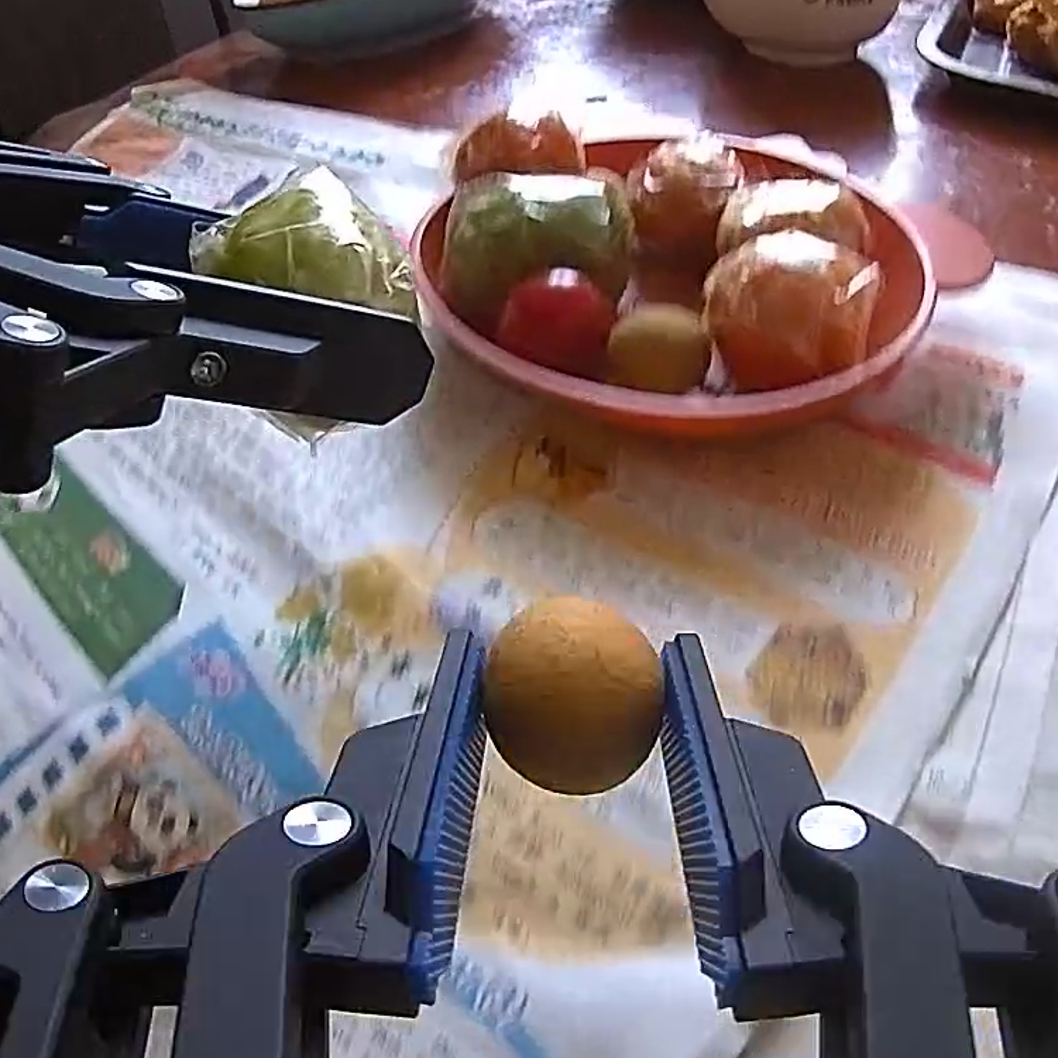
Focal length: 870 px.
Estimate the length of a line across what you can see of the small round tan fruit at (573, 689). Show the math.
True span ≈ 2.8 cm
Edges: (573, 597), (573, 796)
Apparent span = 796 − 597 = 199 px
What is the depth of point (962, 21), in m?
0.431
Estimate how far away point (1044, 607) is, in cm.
17.0
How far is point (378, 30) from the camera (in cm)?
46.4
